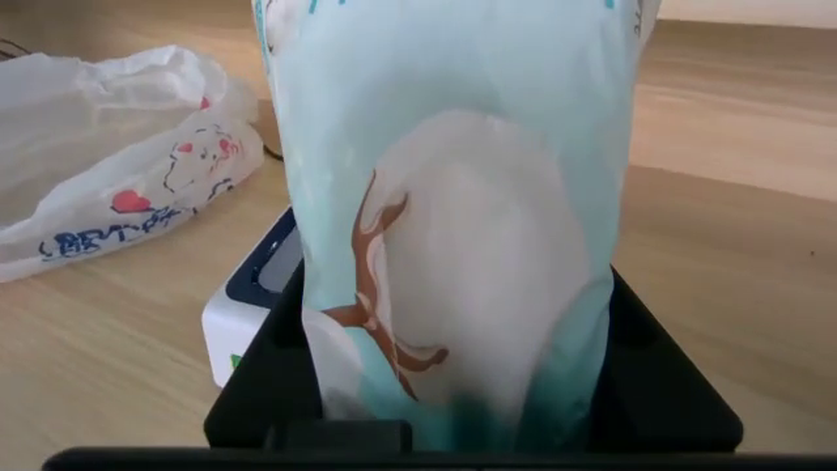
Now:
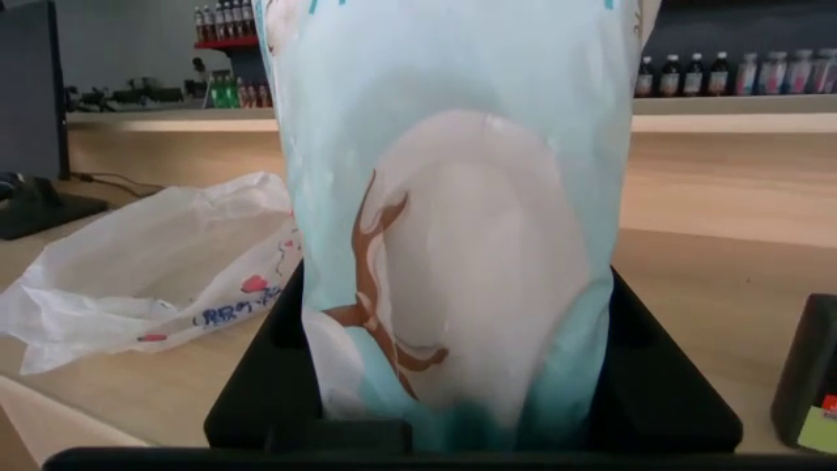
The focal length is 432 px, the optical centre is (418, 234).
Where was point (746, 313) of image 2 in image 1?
[816, 305]
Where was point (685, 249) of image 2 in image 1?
[729, 201]
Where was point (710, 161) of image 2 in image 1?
[790, 81]
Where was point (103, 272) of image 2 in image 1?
out of view
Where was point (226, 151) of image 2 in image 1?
[165, 27]
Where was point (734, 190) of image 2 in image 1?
[813, 125]
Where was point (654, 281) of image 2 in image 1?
[683, 244]
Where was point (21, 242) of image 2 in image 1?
out of view
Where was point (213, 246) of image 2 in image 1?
[110, 144]
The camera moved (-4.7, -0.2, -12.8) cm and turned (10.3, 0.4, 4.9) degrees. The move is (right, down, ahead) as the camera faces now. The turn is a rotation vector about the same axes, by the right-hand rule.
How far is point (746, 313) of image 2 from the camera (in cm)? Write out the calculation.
Match in image 1: (816, 305)
Lens distortion: small
Without the rotation = (816, 305) rotated by (-10.3, -0.4, -4.9) degrees = (834, 351)
Shift in x = 834 - 746 = 88 px
Pixels from centre = 834 - 418 = 416 px
Depth = (focal length · move right - pixels from centre · move ahead) / shift = (432 · (-4.7) - 416 · (-12.8)) / 88 = (-2030.4 - (-5324.8)) / 88 = 3294.4 / 88 = 37.4 cm
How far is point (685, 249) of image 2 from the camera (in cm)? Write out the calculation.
Match in image 1: (729, 201)
Lens distortion: small
Without the rotation = (729, 201) rotated by (-10.3, -0.4, -4.9) degrees = (723, 253)
Shift in x = 723 - 685 = 38 px
Pixels from centre = 723 - 418 = 305 px
Depth = (focal length · move right - pixels from centre · move ahead) / shift = (432 · (-4.7) - 305 · (-12.8)) / 38 = (-2030.4 - (-3904)) / 38 = 1873.6 / 38 = 49.3 cm
